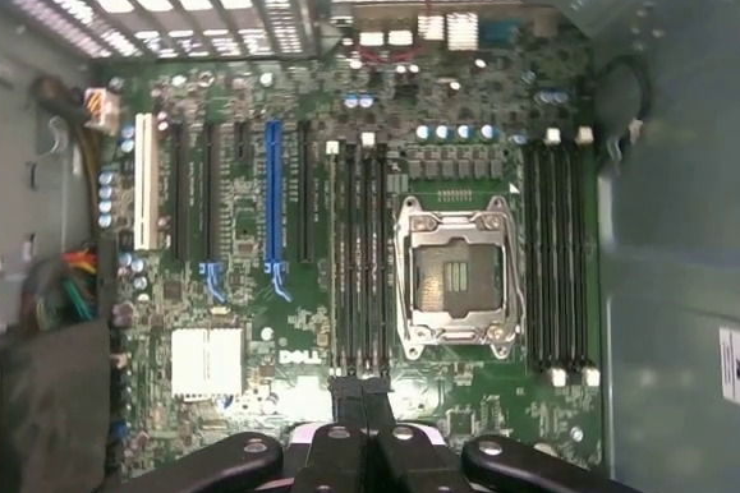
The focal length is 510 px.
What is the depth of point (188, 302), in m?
0.33
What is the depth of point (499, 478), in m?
0.09
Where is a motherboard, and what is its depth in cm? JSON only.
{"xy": [340, 215], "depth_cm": 32.4}
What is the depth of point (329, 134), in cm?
32.8
